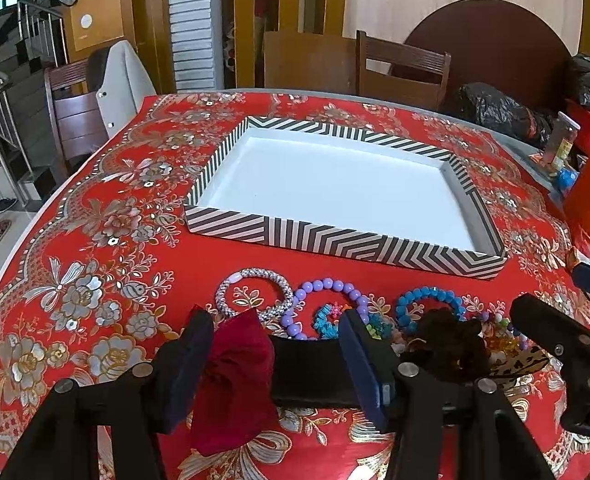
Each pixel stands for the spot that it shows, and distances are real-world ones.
Measure how far point (174,292) and point (296,32) are from each other. A rough figure will do.
107 cm

Estimate how far from the lens point (373,166) is. A rough figure will do.
38 cm

How far from the camera would you say point (233,293) is? A rough figure will do.
23 cm

Camera-to-point (519,248) range? A rough figure will do.
29 cm

How far is point (487,317) from me, looking through this camera? A rough figure will do.
21 cm

Estimate the distance from the camera to point (296,32). A rough figure will do.
87 cm

Would you say point (174,292) or point (260,41) is farther from the camera?
Point (260,41)

